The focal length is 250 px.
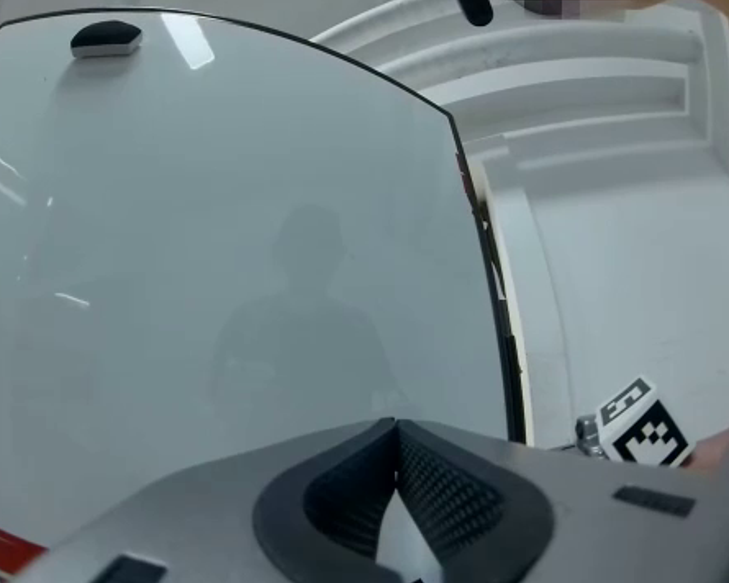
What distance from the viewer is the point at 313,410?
22.4 cm

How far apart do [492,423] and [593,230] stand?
69.6 cm

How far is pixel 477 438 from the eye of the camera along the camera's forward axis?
0.082m

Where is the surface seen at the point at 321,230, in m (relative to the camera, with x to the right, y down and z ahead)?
(-0.050, -0.072, 0.285)

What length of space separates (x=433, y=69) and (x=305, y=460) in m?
1.020

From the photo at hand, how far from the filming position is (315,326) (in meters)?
0.250

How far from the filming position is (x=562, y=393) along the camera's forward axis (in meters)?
0.494

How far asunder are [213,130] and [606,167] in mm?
1095

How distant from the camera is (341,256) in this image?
0.288 meters

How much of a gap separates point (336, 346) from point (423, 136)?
0.451 metres

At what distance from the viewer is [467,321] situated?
35.3 centimetres

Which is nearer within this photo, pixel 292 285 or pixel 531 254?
pixel 292 285

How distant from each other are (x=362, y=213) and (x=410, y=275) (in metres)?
0.104

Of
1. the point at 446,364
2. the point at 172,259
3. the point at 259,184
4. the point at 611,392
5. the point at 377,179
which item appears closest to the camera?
the point at 172,259

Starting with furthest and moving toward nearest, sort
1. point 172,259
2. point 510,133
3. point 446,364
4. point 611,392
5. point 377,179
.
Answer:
1. point 510,133
2. point 611,392
3. point 377,179
4. point 446,364
5. point 172,259

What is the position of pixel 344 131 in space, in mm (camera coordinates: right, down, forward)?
(-35, -250, 352)

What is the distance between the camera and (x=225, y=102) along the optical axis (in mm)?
271

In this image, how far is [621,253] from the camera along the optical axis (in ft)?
1.669

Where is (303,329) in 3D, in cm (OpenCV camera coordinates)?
(-6.1, 3.8, 24.4)

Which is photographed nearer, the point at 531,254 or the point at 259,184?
the point at 259,184

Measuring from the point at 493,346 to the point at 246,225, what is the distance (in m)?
0.388

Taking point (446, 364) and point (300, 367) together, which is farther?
point (446, 364)

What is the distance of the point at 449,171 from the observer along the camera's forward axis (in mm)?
457
